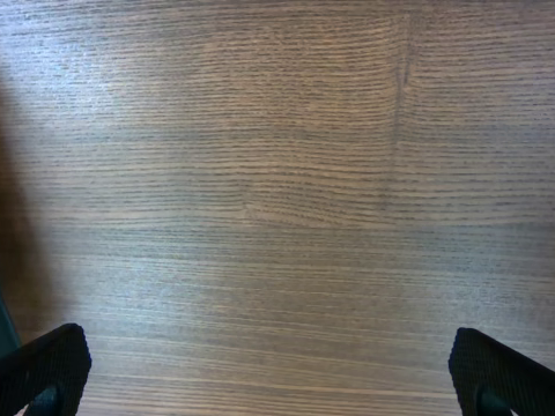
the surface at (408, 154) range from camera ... 18.6 cm
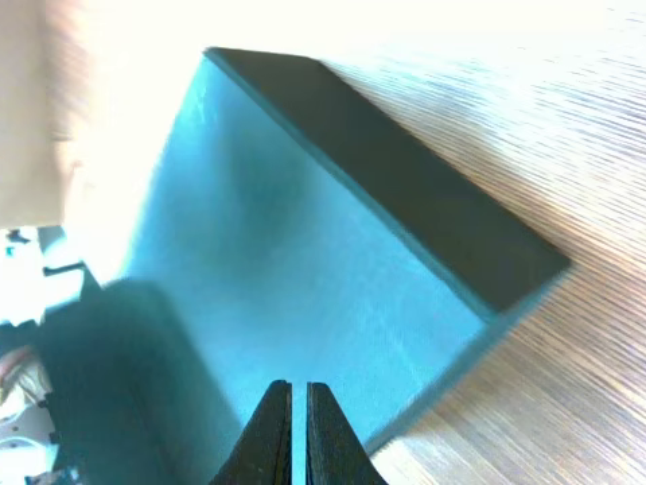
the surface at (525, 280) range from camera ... 17.1 cm
